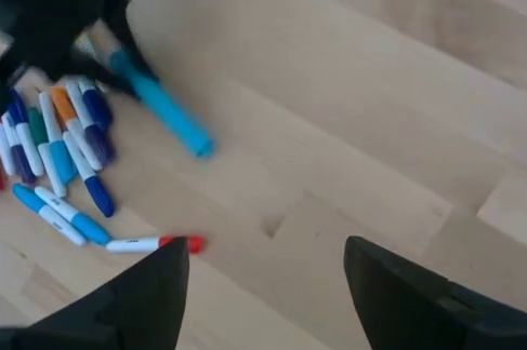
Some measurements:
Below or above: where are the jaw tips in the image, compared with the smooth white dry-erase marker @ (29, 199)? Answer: below
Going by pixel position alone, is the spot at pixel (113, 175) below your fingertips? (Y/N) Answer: N
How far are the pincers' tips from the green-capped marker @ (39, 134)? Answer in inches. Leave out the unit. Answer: 11.7
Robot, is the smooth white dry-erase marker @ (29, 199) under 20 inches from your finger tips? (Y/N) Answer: Y
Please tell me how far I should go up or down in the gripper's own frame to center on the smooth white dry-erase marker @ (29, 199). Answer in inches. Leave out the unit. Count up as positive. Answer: -2.4
